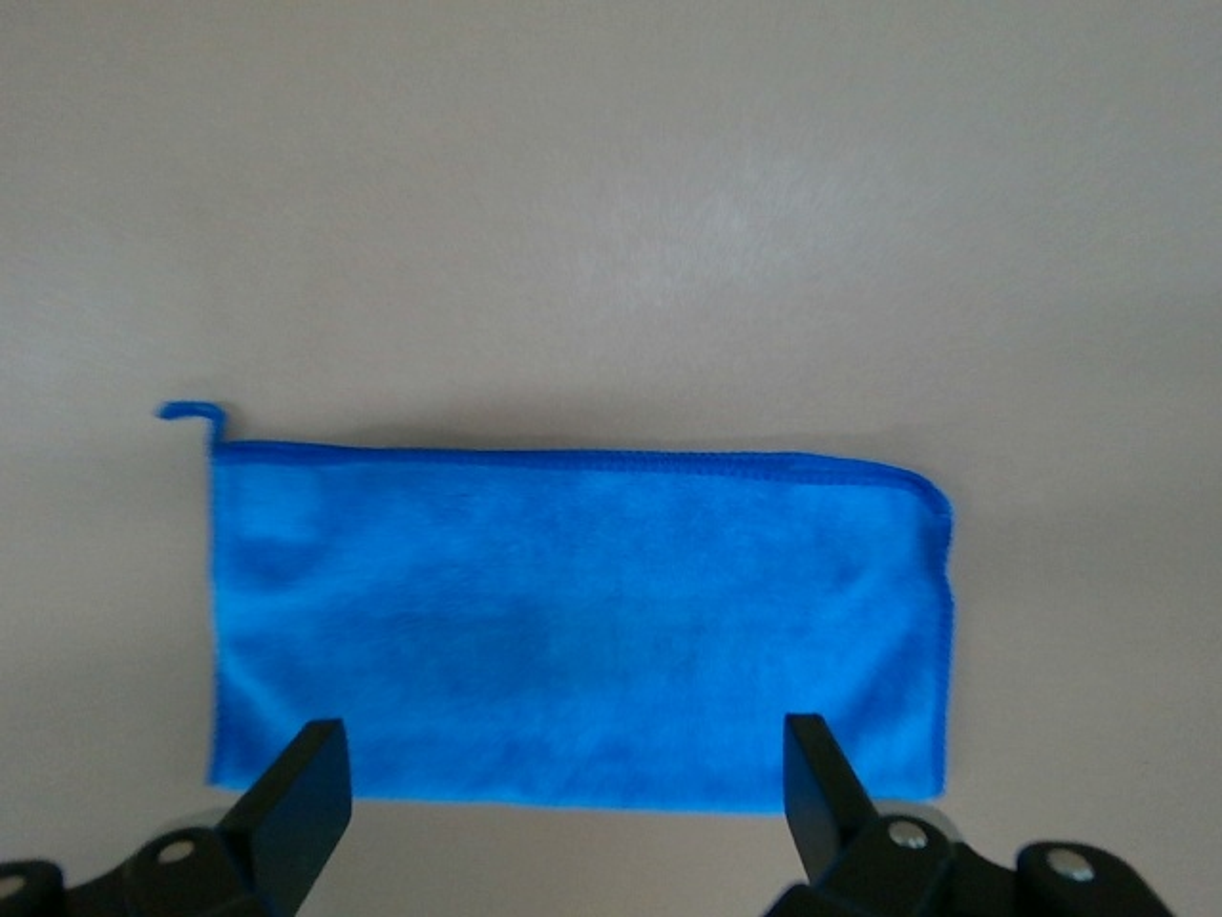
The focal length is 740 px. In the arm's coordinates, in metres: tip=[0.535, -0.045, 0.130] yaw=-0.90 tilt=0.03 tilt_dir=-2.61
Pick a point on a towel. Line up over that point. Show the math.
Towel: at (573, 623)
Spot straight below the gripper: (586, 568)
Gap right in the image ≈ -0.006 m
Gap up in the image ≈ -0.022 m
Image right, in the arm's axes = (cos(yaw), sin(yaw)) = (cos(-0.90), sin(-0.90)) = (0.622, -0.783)
Image up, in the arm's axes = (-sin(yaw), cos(yaw)) = (0.783, 0.622)
Move = gap right × image right + gap up × image up = -0.006 × (0.622, -0.783) + (-0.022) × (0.783, 0.622) = (-0.021, -0.009) m
Target = tip + move = (0.535, -0.045) + (-0.021, -0.009) = (0.514, -0.054) m
Length of the move = √((-0.021)² + (-0.009)²) = 0.023 m
Lined up to begin with (within 0.02 m)? 0.023 ≥ 0.02, so no
